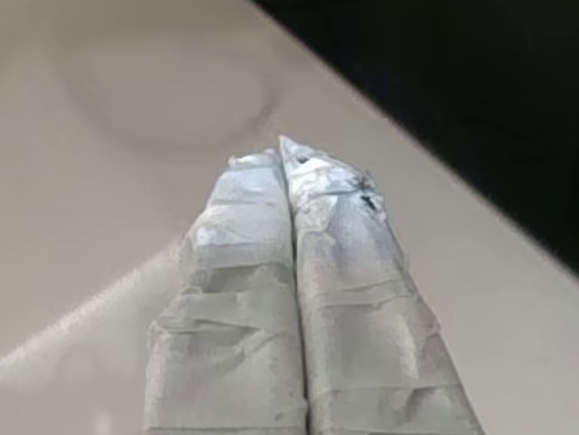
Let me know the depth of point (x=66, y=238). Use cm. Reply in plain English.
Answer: Point (x=66, y=238) sits about 37.5 cm away.
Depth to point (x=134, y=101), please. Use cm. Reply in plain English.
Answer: About 41.7 cm from the camera.
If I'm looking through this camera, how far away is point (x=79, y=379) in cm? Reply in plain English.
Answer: Close to 33.0 cm.
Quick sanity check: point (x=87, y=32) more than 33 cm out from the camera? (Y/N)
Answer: Y.
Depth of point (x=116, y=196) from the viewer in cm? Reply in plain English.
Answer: About 38.2 cm from the camera.
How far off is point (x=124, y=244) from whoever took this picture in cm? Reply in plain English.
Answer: Approximately 36.4 cm.
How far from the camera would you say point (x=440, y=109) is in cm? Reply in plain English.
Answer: Approximately 36.8 cm.
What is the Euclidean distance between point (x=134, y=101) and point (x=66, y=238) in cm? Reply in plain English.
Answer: It's about 8.0 cm.
